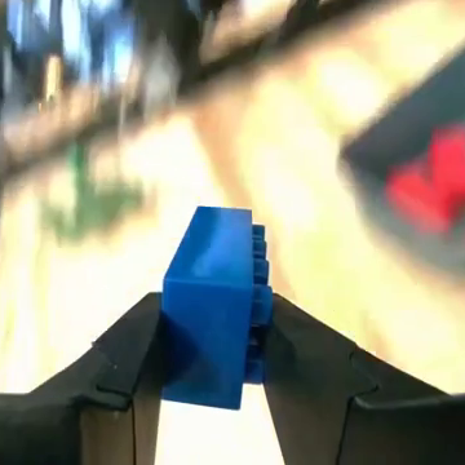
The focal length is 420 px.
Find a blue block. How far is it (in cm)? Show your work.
Position in the image: (216, 304)
Edge pixels: (162, 308), (270, 308)
Size in the image = 270 - 162 = 108 px
Physical size: about 2.3 cm
Distance = focal length * physical size / size in the image = 420 * 2.3 / 108 = 8.9 cm
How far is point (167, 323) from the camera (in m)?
0.09
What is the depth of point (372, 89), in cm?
50.9
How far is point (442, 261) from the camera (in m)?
0.34
